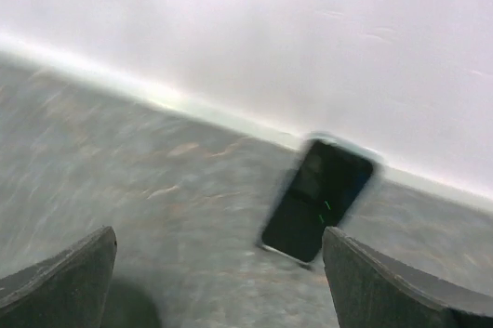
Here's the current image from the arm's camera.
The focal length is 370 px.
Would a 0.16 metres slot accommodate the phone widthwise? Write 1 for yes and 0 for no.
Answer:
1
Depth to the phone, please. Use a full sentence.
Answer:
Measured from the camera, the phone is 0.335 metres away.
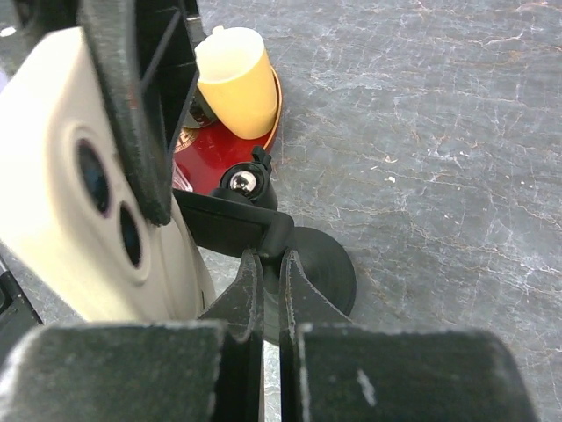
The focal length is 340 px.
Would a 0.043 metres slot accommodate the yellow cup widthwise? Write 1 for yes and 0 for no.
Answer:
0
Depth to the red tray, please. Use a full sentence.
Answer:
Measured from the camera, the red tray is 0.431 metres away.
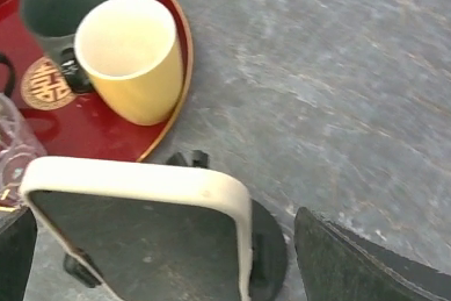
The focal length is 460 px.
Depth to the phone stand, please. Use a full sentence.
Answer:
Measured from the camera, the phone stand is 0.371 metres away.
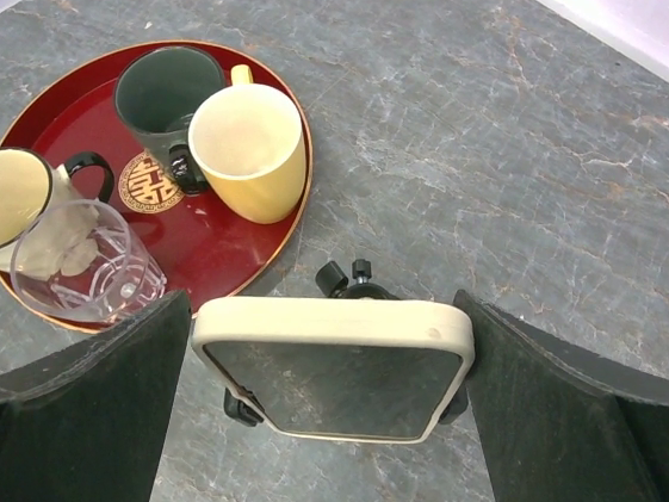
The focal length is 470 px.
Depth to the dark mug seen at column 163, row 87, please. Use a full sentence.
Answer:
Measured from the camera, the dark mug seen at column 163, row 87 is 0.404 metres away.
